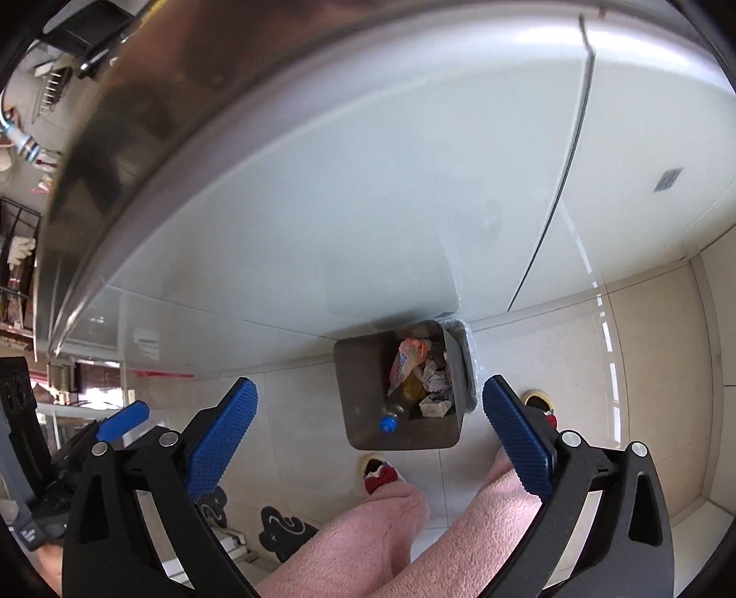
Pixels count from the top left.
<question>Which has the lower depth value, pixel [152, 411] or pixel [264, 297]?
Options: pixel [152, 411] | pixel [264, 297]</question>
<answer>pixel [264, 297]</answer>
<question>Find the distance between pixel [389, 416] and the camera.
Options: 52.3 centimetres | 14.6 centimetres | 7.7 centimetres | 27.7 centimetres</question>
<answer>52.3 centimetres</answer>
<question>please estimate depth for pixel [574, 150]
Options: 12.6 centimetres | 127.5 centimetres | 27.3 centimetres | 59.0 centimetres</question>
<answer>12.6 centimetres</answer>
